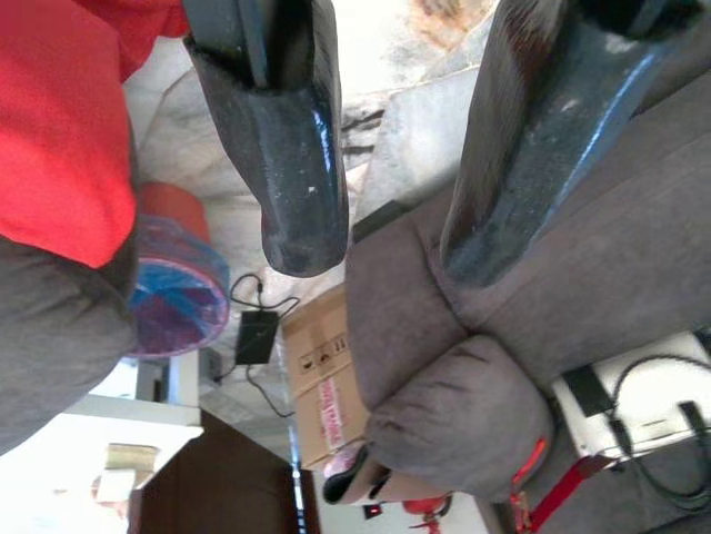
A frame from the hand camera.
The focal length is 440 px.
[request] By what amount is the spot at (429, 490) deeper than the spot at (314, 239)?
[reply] ~89.2cm.
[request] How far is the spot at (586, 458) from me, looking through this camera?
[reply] ~86.7cm.
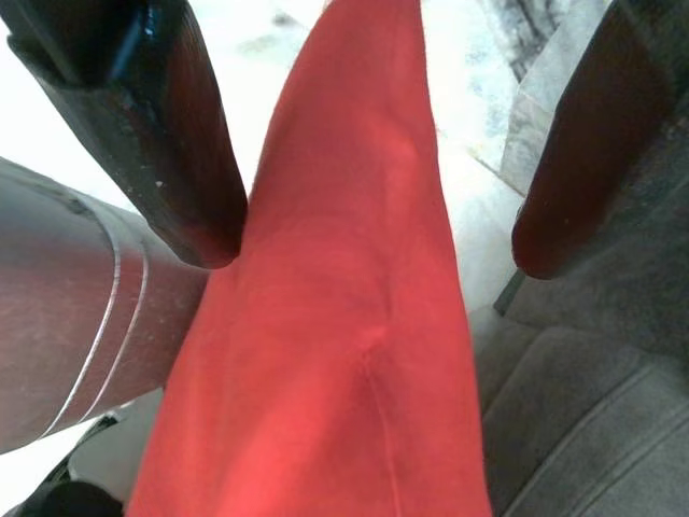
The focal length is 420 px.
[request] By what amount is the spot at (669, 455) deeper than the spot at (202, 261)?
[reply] ~21.7cm.
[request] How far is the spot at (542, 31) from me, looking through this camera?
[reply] ~70.8cm.
